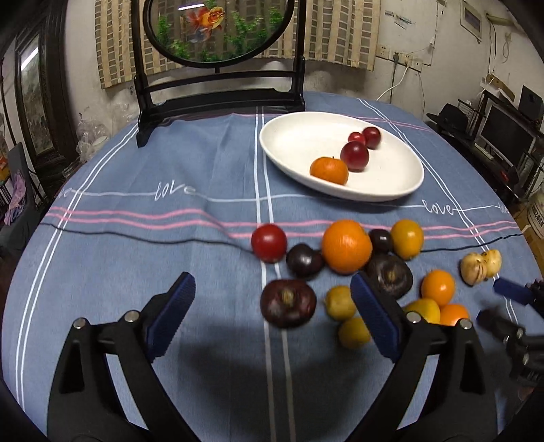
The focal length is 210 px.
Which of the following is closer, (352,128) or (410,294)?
(410,294)

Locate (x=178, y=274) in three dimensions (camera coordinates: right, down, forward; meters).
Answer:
(-0.082, 0.052, 0.167)

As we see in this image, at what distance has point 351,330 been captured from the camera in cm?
12.1

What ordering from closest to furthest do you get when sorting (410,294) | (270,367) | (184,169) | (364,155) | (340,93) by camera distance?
(270,367)
(410,294)
(364,155)
(184,169)
(340,93)

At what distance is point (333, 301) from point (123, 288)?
0.603 ft

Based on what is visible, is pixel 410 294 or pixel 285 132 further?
pixel 285 132

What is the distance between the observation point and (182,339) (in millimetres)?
128

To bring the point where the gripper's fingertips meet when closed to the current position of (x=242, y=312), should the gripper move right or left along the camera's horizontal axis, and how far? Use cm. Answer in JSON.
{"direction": "left", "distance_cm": 2.2}

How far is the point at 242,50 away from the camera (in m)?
0.318

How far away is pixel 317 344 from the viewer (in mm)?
132

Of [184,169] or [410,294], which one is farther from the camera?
[184,169]

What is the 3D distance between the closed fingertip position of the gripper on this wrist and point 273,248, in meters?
0.041

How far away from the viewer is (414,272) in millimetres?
170

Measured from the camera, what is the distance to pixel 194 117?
1.381ft

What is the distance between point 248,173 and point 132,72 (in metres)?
1.030

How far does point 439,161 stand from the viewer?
31.7 centimetres

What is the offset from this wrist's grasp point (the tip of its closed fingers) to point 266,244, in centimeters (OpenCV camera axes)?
(-0.5, -1.1, 4.0)

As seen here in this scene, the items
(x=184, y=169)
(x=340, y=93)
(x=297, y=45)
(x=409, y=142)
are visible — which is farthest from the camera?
(x=340, y=93)

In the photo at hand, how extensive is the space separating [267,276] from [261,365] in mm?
75

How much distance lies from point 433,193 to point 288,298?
28.0cm

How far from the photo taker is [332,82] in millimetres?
908

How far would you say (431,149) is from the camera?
0.346 meters

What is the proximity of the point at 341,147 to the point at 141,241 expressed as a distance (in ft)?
1.054

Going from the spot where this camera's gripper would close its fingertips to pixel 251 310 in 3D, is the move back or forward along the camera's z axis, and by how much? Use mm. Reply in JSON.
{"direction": "forward", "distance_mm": 20}

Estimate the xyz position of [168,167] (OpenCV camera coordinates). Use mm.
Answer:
(-153, -71, 278)

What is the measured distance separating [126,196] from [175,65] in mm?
859

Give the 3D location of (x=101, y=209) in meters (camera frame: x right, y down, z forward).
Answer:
(-0.231, -0.009, 0.214)
